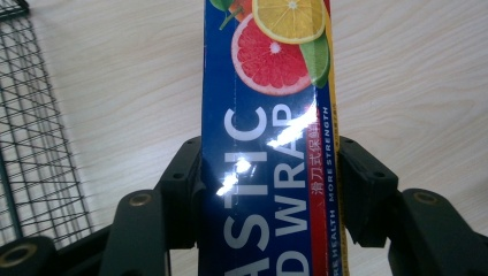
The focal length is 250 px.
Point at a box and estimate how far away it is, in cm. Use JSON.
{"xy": [272, 231], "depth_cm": 7.7}
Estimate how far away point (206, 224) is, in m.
0.079
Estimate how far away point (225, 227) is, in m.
0.078
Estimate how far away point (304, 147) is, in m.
0.081
